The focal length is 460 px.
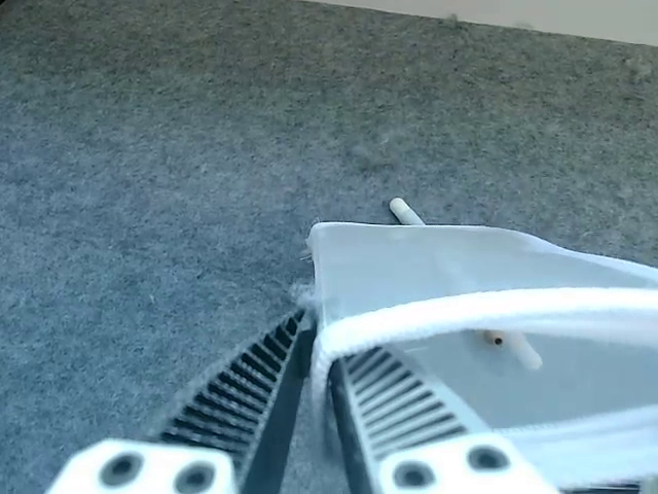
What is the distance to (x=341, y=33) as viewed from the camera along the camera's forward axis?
16.90 inches

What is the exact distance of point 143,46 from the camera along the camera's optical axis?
0.432m

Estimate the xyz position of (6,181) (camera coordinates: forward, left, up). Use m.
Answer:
(0.363, 0.252, 0.052)

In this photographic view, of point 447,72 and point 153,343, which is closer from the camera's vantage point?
point 153,343

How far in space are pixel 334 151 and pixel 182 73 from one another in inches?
6.43

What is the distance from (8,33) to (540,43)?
50.3cm

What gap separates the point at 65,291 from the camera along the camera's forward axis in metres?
0.315

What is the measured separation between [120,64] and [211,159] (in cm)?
14.7

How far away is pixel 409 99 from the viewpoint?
0.387m

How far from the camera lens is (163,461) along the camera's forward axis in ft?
0.248

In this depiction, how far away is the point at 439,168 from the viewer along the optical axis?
351mm

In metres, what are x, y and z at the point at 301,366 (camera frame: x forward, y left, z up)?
(0.123, 0.007, -0.031)

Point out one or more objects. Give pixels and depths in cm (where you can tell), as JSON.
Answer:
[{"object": "white pen", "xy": [509, 345]}, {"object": "white stick", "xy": [406, 213], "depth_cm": 32.9}]

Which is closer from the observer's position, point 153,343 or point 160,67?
point 153,343

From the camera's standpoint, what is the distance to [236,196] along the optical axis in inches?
13.66

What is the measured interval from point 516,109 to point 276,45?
0.218m

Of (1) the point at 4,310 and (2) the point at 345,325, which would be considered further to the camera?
(1) the point at 4,310

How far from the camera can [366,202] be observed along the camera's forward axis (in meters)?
0.339
